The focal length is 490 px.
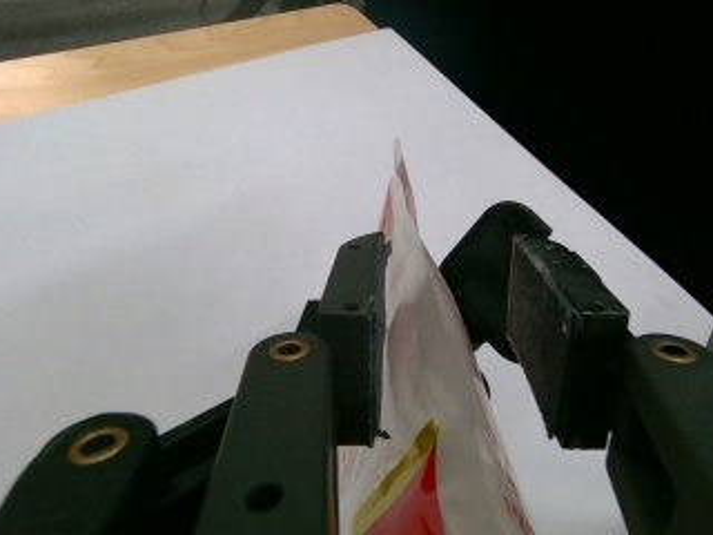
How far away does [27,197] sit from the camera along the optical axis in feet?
1.075

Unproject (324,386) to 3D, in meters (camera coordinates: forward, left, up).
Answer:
(0.066, 0.004, -0.016)

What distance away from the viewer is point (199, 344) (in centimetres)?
30.8

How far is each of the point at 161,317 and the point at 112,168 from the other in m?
0.124

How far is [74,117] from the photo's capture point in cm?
37.4

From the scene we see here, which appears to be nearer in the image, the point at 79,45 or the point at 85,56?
the point at 85,56

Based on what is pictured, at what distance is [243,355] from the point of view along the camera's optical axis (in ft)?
1.031

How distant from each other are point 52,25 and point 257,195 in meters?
1.427

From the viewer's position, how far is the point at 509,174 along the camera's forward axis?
19.67 inches

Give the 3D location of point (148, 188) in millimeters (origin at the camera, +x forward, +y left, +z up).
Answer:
(359, 148, 57)

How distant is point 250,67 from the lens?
18.29 inches

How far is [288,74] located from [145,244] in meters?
0.235

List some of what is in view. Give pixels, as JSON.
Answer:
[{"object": "pouch", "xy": [420, 335]}]

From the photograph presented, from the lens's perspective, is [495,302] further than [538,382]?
Yes

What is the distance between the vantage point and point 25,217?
32.0 centimetres

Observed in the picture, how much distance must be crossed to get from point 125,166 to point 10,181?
0.223 ft

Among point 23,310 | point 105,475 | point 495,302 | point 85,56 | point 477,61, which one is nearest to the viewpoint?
point 105,475

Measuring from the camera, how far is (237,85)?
17.52 inches
